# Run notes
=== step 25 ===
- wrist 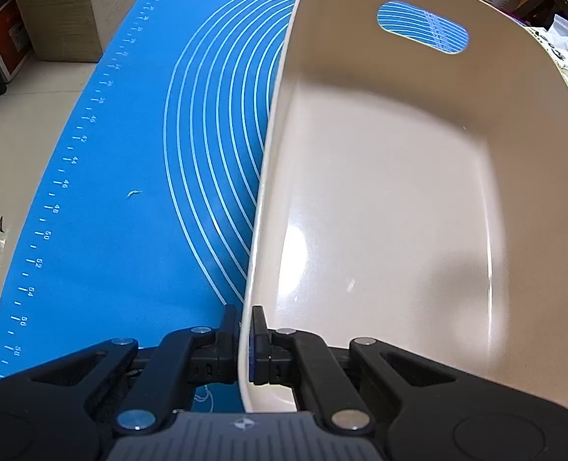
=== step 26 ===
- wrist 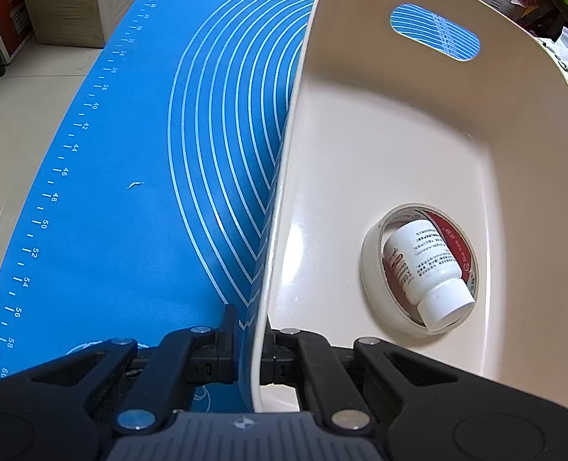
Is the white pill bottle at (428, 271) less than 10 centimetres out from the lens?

no

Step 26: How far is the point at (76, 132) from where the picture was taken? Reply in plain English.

The distance from the camera to the point at (76, 132) is 22.3 centimetres.

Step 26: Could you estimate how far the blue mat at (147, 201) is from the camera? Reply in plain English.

Seen from the camera, the blue mat at (147, 201) lies at a depth of 21.7 centimetres.

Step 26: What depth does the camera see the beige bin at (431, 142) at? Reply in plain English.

The distance from the camera to the beige bin at (431, 142) is 28.6 centimetres.

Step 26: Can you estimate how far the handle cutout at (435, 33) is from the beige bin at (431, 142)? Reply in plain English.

The real-world distance between the beige bin at (431, 142) and the handle cutout at (435, 33) is approximately 19.5 centimetres.

